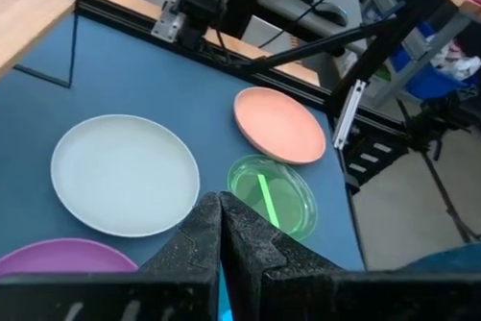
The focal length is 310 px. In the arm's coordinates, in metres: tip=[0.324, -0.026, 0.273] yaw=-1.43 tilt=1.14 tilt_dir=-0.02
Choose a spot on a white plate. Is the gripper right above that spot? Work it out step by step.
White plate: pixel (125, 170)
Where the gripper would land: below the picture
Error right in the picture ≈ -0.023 m
Error up in the picture ≈ 0.211 m
Picture right, in the arm's axes = (cos(yaw), sin(yaw)) = (cos(-1.43), sin(-1.43)) = (0.140, -0.990)
Picture up, in the arm's axes = (-sin(yaw), cos(yaw)) = (0.990, 0.140)
Move = error right × picture right + error up × picture up = -0.023 × (0.140, -0.990) + 0.211 × (0.990, 0.140) = (0.206, 0.052) m
Target = tip + move = (0.324, -0.026) + (0.206, 0.052) = (0.530, 0.026) m
Length of the move = √(0.206² + 0.052²) = 0.212 m
Lined up (within 0.02 m)? 0.212 ≥ 0.02, so no
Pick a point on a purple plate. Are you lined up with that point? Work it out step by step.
Purple plate: pixel (67, 254)
Where the gripper would land: below the picture
Error right in the picture ≈ -0.064 m
Error up in the picture ≈ 0.083 m
Picture right, in the arm's axes = (cos(yaw), sin(yaw)) = (cos(-1.43), sin(-1.43)) = (0.140, -0.990)
Picture up, in the arm's axes = (-sin(yaw), cos(yaw)) = (0.990, 0.140)
Move = error right × picture right + error up × picture up = -0.064 × (0.140, -0.990) + 0.083 × (0.990, 0.140) = (0.073, 0.075) m
Target = tip + move = (0.324, -0.026) + (0.073, 0.075) = (0.397, 0.049) m
Length of the move = √(0.073² + 0.075²) = 0.105 m
Lined up (within 0.02 m)? 0.105 ≥ 0.02, so no
